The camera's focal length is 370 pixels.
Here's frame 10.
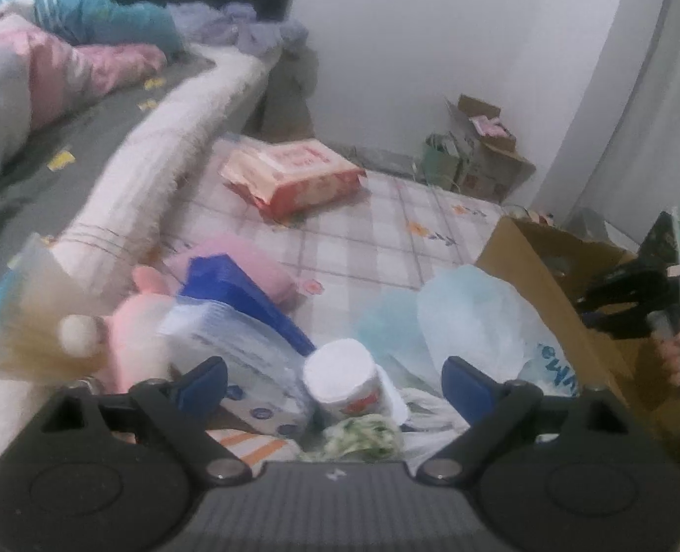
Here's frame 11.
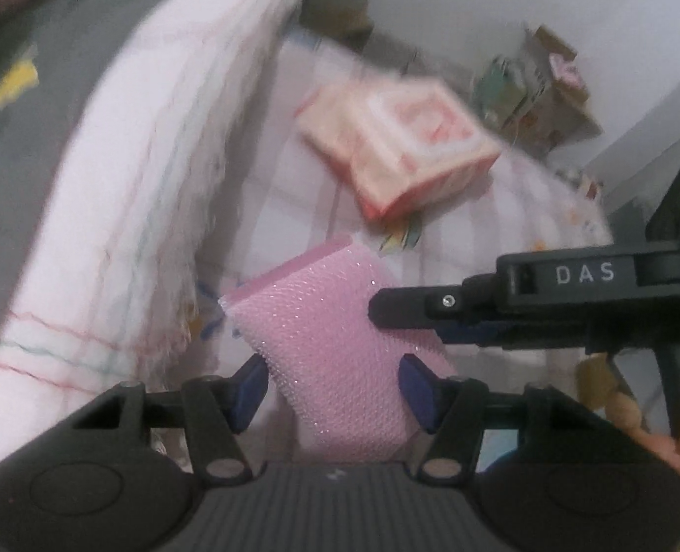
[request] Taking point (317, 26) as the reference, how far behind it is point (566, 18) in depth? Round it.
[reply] Roughly 7 in.
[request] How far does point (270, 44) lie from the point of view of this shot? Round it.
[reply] Roughly 11 in.
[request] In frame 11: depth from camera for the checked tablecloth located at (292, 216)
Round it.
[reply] Roughly 10 in.
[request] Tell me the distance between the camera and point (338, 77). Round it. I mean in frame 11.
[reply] Roughly 14 in.
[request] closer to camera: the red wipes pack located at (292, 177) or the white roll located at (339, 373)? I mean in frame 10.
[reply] The white roll.
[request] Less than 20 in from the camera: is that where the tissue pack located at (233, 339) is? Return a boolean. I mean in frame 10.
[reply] True
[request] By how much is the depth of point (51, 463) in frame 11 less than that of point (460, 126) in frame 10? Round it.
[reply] 67 in.
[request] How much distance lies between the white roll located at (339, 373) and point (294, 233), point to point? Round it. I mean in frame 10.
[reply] Roughly 10 in.
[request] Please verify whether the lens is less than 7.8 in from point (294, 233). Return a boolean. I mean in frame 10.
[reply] False
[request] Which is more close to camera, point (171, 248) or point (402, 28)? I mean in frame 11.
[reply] Point (171, 248).
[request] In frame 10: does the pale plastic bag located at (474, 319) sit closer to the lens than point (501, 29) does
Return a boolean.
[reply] True
